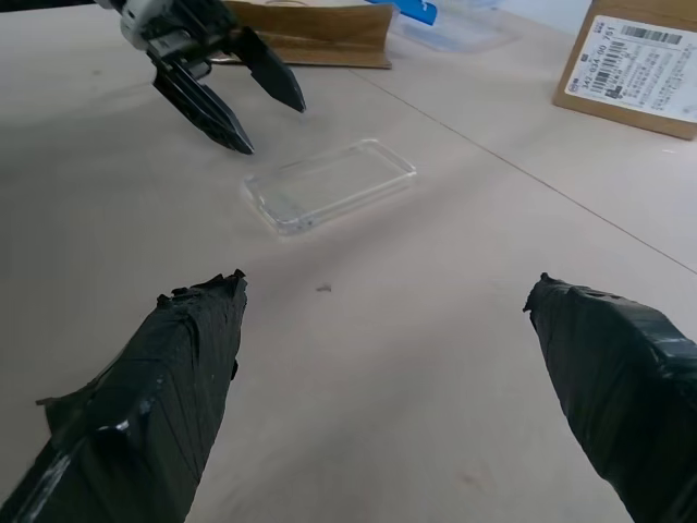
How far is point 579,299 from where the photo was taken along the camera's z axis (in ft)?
0.272

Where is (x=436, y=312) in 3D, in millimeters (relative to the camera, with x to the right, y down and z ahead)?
(49, 27, 226)

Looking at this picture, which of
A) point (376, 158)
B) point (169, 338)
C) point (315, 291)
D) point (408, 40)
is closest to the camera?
point (169, 338)

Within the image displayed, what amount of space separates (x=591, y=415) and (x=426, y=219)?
211 mm

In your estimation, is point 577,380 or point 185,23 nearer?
point 577,380

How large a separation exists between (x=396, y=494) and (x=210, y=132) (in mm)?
248

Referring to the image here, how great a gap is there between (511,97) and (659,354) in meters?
0.429

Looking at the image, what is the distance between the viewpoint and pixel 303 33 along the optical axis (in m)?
0.439

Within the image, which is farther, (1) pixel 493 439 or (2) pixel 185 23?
(2) pixel 185 23

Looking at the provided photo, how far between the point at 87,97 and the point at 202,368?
38.2 cm

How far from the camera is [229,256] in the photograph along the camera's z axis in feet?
0.814

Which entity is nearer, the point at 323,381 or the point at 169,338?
the point at 169,338

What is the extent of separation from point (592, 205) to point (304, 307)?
22.2 centimetres

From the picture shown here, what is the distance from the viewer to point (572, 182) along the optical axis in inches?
12.77

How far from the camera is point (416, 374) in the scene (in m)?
0.199

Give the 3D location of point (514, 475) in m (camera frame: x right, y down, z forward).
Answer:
(0.067, 0.084, 0.167)

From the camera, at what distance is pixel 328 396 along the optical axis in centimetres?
18.9

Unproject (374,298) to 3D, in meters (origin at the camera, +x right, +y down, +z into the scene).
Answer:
(0.017, 0.020, 0.232)

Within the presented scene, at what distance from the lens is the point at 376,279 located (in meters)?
0.241

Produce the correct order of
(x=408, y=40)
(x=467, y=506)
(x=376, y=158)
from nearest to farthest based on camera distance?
(x=467, y=506) < (x=376, y=158) < (x=408, y=40)

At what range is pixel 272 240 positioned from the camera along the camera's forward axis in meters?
0.260

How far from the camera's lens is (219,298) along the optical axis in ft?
0.272

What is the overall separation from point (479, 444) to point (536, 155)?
0.261 meters
